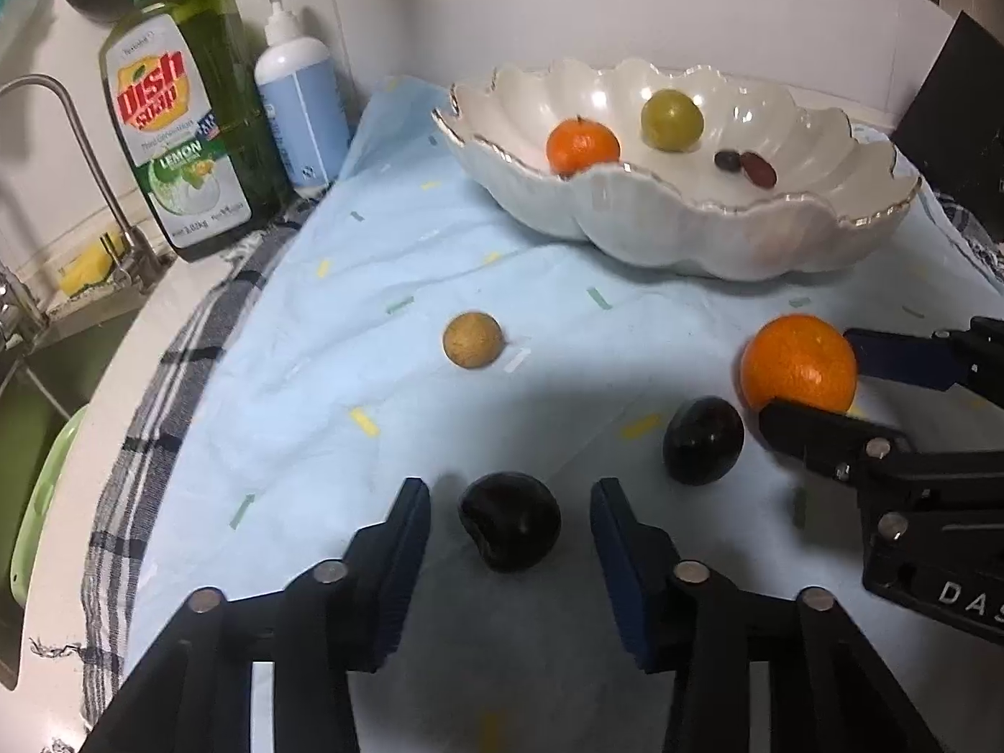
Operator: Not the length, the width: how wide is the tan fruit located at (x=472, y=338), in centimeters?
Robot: 2.3 cm
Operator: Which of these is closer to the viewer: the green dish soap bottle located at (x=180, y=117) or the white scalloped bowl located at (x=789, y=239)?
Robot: The white scalloped bowl
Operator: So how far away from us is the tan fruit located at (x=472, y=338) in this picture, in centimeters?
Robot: 16.4 cm
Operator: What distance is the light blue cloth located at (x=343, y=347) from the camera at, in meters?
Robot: 0.184 m
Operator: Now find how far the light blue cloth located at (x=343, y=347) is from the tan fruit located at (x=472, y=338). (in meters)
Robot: 0.062 m
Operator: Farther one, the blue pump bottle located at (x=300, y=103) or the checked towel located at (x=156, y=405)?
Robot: The blue pump bottle
